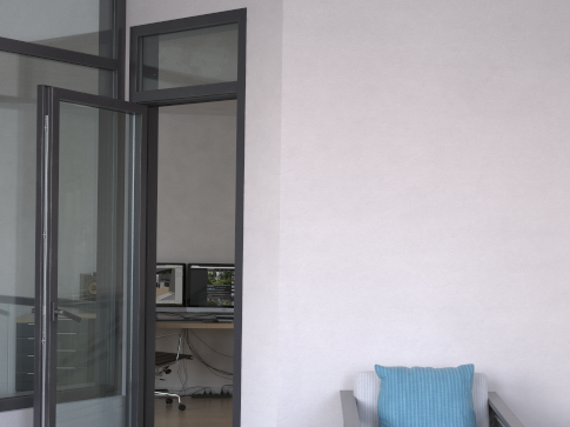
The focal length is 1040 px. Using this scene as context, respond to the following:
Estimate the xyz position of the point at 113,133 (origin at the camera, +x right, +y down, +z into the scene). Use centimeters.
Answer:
(-92, -43, 578)

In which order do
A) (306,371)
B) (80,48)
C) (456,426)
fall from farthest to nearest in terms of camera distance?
(80,48), (306,371), (456,426)

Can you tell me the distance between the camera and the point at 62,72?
19.0 feet

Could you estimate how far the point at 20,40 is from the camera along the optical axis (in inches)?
220

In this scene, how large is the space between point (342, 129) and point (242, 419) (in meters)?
1.58

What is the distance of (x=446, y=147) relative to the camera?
5343 mm

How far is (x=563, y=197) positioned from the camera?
537cm

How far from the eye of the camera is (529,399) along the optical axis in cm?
533

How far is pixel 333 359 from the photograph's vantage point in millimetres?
5274

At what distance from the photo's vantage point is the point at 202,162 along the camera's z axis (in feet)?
33.1

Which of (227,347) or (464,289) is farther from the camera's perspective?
(227,347)

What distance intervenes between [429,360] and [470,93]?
139 cm

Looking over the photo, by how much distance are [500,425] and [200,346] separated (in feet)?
17.8

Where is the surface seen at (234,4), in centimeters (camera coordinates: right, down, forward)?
(-26, -109, 553)

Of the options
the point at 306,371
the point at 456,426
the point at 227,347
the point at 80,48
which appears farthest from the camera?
the point at 227,347

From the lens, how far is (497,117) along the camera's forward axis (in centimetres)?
536

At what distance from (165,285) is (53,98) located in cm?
475

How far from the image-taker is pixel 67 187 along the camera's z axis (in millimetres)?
5473

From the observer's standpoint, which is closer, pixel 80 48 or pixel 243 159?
pixel 243 159

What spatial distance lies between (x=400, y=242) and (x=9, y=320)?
206 cm

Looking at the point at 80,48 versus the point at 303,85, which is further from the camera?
the point at 80,48

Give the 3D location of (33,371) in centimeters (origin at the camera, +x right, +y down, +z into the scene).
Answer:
(-133, 84, 562)

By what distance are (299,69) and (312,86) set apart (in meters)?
0.10
